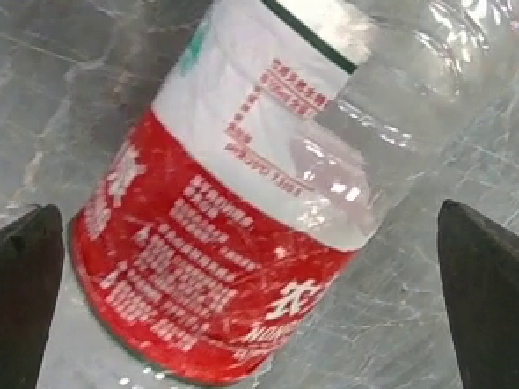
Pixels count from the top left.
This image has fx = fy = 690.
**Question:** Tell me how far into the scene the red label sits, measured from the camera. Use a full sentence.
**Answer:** As far as I can tell, the red label is 14.9 cm from the camera.

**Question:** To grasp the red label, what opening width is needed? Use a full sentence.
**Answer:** To fit around the red label, the fingers should spread 5.7 cm.

